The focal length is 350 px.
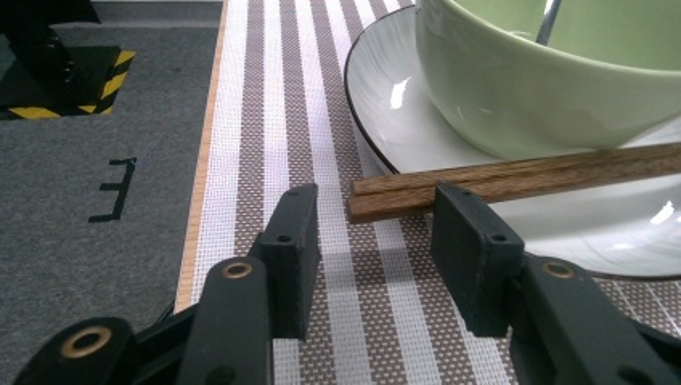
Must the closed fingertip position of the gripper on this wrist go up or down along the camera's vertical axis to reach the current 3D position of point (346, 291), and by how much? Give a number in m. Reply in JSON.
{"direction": "down", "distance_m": 0.029}

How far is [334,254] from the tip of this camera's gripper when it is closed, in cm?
3.2

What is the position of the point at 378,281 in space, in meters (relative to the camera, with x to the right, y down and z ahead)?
(0.014, 0.034, 0.132)

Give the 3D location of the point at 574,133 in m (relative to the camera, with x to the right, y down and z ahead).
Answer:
(0.082, -0.021, 0.121)

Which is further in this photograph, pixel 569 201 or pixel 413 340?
pixel 569 201

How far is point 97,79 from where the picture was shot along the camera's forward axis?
112.2 cm

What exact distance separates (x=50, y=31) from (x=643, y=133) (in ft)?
4.662

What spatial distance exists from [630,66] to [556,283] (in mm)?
158

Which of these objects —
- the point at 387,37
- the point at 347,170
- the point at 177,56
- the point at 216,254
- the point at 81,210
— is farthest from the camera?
the point at 177,56

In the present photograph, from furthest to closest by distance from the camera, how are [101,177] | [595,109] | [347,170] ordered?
[101,177]
[347,170]
[595,109]

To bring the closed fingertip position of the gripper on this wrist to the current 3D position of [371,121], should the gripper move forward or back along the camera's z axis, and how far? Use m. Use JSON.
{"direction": "forward", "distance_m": 0.046}

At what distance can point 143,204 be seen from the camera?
0.868m

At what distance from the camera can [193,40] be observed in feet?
4.296

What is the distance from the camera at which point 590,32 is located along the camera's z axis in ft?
0.577

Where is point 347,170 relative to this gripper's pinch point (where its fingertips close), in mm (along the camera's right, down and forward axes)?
(-7, -18, 50)

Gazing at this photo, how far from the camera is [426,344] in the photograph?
0.392ft

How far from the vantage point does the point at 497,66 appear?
0.110 m

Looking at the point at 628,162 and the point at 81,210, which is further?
the point at 81,210

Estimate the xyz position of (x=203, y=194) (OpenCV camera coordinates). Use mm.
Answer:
(-60, 1, 151)

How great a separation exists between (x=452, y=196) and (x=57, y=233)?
1.007 m

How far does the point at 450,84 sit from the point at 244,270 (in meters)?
0.106

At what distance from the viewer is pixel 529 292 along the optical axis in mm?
65

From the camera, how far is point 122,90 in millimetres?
1116

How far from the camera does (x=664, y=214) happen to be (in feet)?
0.476

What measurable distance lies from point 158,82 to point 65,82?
0.906 ft

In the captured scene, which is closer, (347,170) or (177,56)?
(347,170)

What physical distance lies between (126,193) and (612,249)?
39.29 inches
